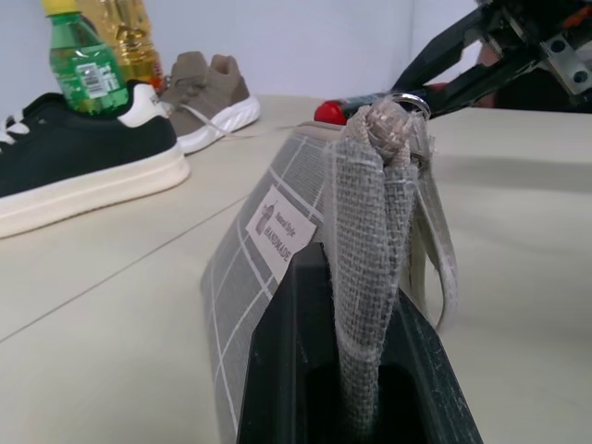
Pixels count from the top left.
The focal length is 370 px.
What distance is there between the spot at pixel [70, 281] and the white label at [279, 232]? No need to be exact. 0.20 metres
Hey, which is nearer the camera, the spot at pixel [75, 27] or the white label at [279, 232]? the white label at [279, 232]
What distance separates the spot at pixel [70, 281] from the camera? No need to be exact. 0.26 metres
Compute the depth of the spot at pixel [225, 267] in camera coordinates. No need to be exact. 0.19 metres
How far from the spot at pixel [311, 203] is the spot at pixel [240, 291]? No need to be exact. 0.06 metres
